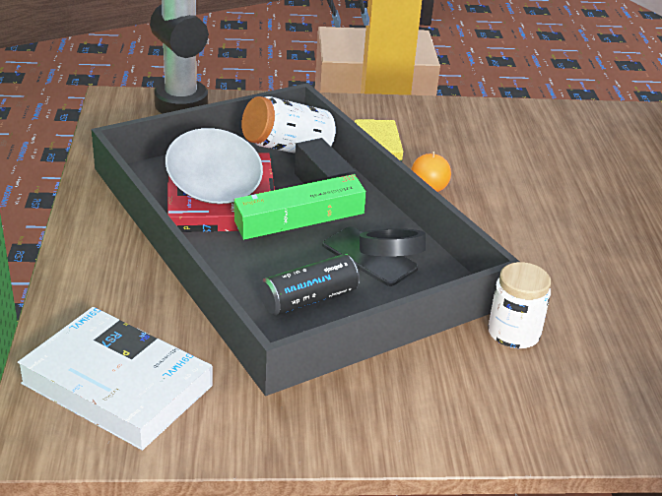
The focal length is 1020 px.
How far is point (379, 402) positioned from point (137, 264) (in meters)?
0.432

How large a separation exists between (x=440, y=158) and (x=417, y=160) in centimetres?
3.9

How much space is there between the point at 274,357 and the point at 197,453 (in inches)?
5.77

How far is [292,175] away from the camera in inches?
66.89

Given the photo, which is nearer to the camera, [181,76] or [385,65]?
[181,76]

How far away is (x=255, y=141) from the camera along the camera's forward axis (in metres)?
1.651

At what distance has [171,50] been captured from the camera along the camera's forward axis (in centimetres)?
177.3

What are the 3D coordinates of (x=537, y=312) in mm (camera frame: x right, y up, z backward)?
(272, -85, -1339)

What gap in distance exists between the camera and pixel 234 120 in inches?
69.53

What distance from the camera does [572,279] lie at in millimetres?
1515

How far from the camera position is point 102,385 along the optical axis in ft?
4.026

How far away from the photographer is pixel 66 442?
1.198 m

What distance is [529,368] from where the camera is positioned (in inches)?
53.05

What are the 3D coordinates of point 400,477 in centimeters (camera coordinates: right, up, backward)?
(8.1, -26.7, -118.2)

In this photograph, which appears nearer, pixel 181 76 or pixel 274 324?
pixel 274 324

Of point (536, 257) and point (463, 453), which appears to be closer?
point (463, 453)

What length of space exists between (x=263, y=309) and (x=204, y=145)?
0.343 metres
